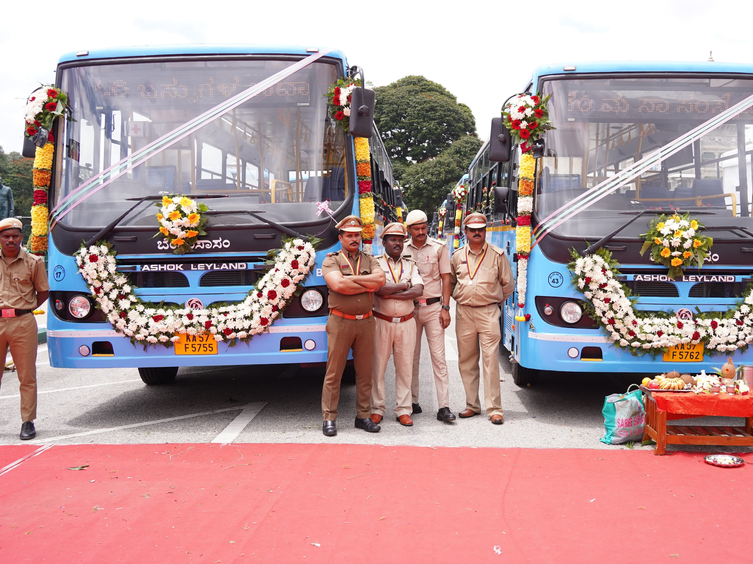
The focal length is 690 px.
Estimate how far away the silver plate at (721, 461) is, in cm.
521.5
